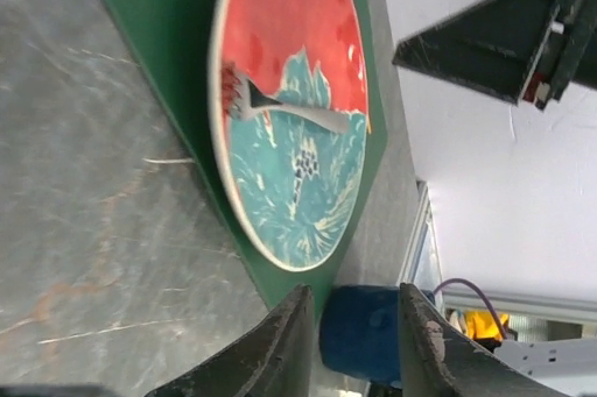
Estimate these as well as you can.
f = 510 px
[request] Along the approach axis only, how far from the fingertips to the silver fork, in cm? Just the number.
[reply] 15.4
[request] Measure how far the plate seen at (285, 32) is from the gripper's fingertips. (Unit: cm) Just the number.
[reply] 22.9
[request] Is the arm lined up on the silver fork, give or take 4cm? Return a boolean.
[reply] False
